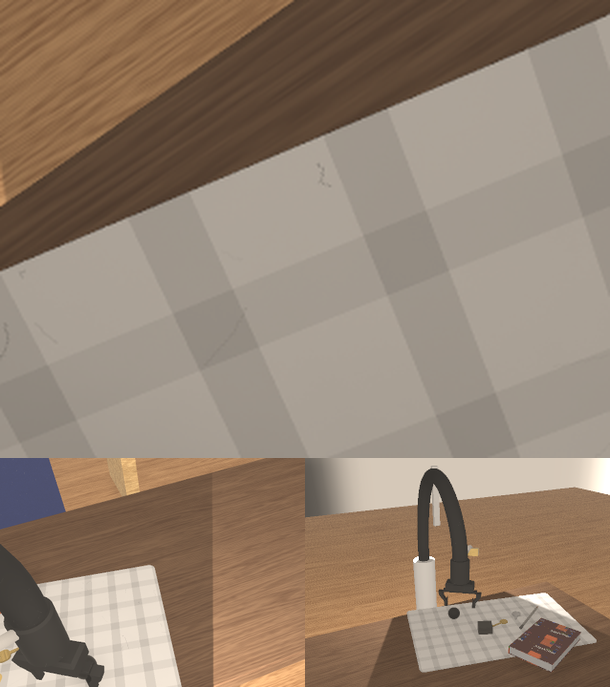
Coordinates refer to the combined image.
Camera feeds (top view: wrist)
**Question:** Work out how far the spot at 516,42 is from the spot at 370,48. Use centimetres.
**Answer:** 3.0

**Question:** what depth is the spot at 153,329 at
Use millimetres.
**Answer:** 164

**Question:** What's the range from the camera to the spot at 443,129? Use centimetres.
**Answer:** 15.7

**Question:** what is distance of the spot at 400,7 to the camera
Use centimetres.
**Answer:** 15.5

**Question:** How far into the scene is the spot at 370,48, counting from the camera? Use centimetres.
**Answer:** 15.6

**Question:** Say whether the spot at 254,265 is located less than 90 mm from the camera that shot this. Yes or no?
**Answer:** No.

